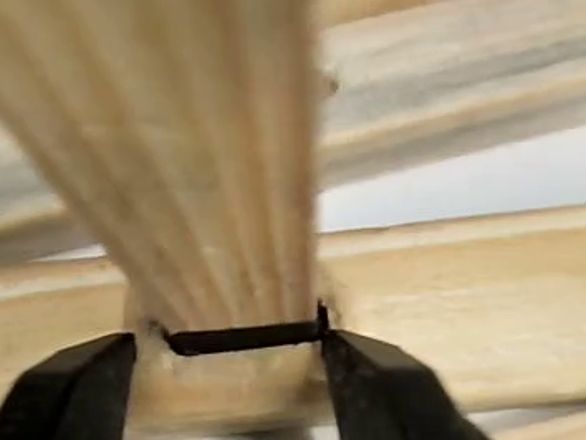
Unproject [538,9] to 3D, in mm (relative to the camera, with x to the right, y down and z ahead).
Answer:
(67, -57, 159)

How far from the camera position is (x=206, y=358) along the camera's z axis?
100 millimetres

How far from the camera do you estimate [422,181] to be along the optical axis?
0.151 metres

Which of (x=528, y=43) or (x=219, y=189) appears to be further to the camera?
(x=528, y=43)

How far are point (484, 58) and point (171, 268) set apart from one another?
112mm

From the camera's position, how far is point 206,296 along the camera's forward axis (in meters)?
0.086

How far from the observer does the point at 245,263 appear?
7.6 cm

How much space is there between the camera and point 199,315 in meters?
0.092

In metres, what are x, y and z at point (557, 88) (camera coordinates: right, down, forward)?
(0.067, -0.032, 0.144)

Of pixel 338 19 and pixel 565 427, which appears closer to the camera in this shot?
pixel 565 427

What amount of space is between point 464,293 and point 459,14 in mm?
87

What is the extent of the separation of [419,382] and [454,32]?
0.117 m

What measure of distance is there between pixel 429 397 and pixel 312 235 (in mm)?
28

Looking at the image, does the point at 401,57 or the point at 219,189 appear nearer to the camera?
the point at 219,189

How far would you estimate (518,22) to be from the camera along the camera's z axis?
0.157 meters

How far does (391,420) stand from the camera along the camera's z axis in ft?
0.207

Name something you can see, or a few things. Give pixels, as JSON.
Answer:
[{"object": "crossbar", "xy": [143, 106]}]

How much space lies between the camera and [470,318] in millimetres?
110
